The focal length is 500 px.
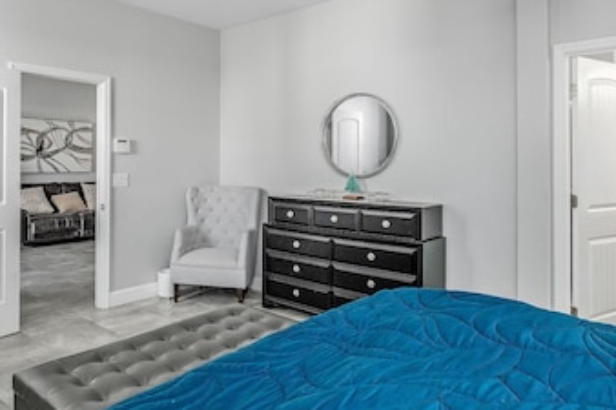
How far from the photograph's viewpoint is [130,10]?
4.34 meters

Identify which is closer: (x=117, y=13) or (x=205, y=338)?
(x=205, y=338)

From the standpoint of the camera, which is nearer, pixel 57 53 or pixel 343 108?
pixel 57 53

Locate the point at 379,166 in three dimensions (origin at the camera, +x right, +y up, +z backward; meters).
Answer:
(0.57, 0.33, -4.32)

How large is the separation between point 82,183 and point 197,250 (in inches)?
179

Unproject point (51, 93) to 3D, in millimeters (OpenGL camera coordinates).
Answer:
(-4270, 1850, -7609)

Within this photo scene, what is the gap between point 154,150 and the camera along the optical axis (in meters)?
4.68

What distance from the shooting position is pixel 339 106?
14.7 ft

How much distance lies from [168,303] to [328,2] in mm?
3133

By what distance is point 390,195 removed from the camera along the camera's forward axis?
4.31 metres

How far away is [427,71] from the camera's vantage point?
406cm

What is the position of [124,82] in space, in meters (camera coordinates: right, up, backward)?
(-1.71, 1.14, -4.35)

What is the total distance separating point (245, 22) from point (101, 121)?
1.84 metres

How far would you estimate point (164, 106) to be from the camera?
15.6ft

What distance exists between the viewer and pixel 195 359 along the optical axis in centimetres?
197

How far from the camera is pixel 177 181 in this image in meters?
4.94

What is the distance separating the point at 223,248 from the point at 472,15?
9.56ft

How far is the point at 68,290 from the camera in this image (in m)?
4.84

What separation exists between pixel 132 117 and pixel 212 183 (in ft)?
4.01

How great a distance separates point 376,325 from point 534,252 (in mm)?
2153

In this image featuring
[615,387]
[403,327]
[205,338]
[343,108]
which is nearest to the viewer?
[615,387]

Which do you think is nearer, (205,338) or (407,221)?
(205,338)

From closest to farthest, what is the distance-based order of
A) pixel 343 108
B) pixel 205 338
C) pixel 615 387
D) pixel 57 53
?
pixel 615 387 → pixel 205 338 → pixel 57 53 → pixel 343 108
